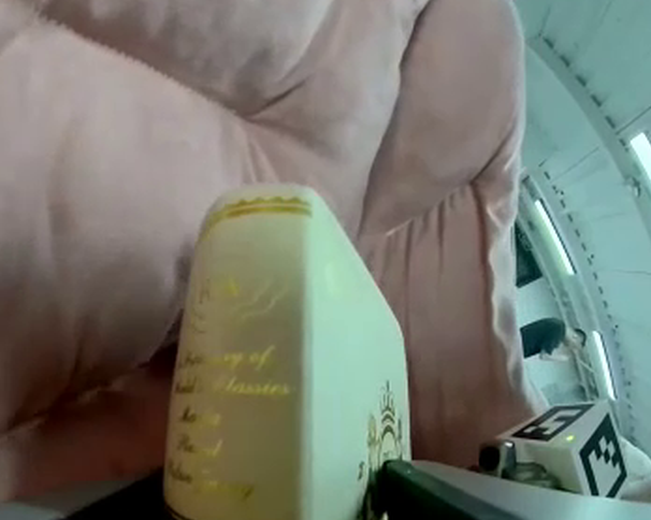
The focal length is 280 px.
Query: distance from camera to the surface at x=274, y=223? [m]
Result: 0.066 m
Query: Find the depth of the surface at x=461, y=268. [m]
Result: 0.256 m
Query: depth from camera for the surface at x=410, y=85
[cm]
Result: 22.6 cm
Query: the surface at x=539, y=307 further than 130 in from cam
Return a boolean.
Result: true
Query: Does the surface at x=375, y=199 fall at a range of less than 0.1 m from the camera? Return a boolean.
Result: false
